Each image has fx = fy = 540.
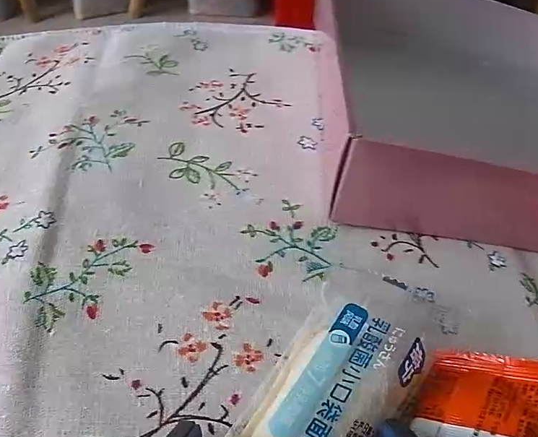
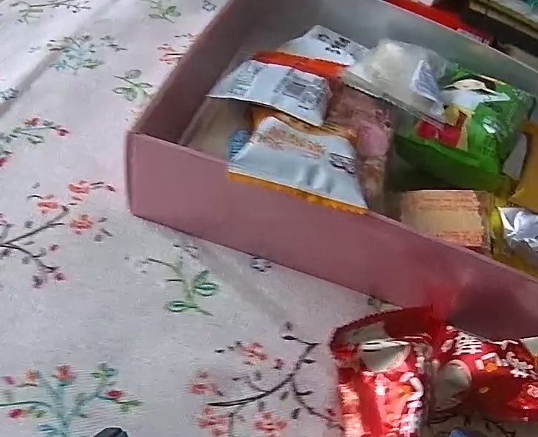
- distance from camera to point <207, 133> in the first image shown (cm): 26
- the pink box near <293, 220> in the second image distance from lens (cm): 20
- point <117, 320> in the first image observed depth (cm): 18
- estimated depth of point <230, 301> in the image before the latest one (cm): 19
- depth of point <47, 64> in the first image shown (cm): 30
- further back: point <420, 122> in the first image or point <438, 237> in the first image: point <420, 122> in the first image
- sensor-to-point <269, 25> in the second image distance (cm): 34
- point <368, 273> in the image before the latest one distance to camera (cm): 21
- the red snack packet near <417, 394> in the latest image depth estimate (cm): 16
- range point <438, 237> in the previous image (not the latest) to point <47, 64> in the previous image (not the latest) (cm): 24
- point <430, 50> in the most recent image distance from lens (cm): 30
